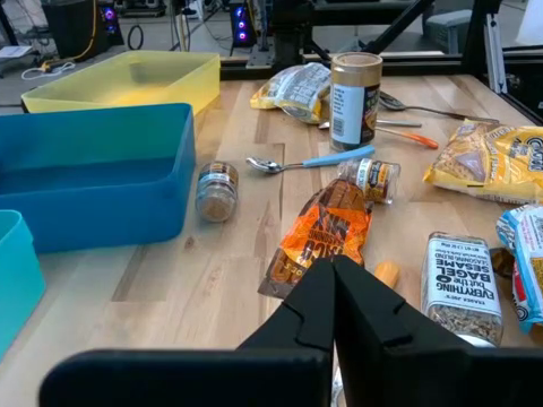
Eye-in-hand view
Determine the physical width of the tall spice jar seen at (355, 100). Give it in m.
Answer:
0.056 meters.
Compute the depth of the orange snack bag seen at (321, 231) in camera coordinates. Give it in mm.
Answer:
315 millimeters.
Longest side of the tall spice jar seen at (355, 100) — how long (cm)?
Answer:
11.2 centimeters.
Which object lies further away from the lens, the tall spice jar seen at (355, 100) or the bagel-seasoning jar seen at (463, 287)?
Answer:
The tall spice jar.
